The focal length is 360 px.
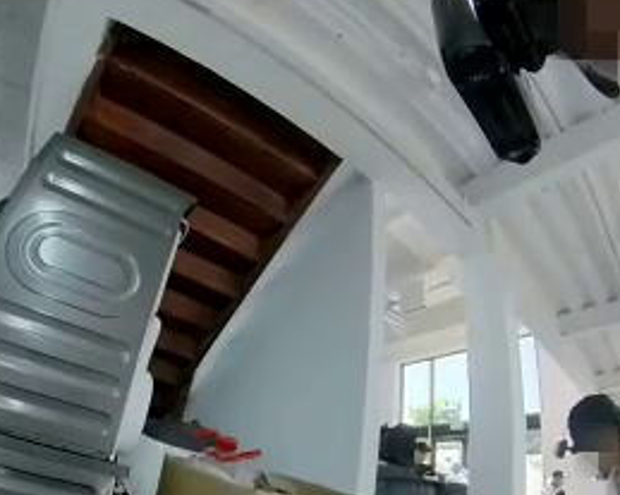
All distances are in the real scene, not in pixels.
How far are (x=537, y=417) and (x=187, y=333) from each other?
419.3cm

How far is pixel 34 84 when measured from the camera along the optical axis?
1509mm

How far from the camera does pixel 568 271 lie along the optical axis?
8.883 feet

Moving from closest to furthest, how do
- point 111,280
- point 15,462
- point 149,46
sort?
point 15,462 → point 111,280 → point 149,46

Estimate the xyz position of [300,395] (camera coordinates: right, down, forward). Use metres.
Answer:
(-0.033, 0.664, 1.535)

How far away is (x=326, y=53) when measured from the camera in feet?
5.524

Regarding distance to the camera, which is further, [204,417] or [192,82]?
[204,417]

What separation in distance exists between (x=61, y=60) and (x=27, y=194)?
1.021m

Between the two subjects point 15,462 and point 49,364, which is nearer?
point 15,462

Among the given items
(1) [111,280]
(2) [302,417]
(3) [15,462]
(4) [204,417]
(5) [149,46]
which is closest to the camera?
(3) [15,462]

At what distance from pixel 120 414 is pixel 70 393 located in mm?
135

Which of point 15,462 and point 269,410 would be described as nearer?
point 15,462

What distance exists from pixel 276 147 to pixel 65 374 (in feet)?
4.990

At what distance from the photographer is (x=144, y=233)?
3.302 feet

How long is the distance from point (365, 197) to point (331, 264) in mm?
395

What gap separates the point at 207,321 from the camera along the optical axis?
226.3 centimetres

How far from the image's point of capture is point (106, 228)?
0.932 metres

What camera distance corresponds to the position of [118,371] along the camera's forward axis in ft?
2.559

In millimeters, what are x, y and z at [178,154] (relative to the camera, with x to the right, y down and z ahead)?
(-640, -490, 1786)

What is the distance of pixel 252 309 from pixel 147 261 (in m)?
1.414

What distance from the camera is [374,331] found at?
145.5cm

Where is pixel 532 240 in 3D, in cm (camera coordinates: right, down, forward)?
(160.0, -12.0, 252.0)

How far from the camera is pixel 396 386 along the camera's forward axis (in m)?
4.454
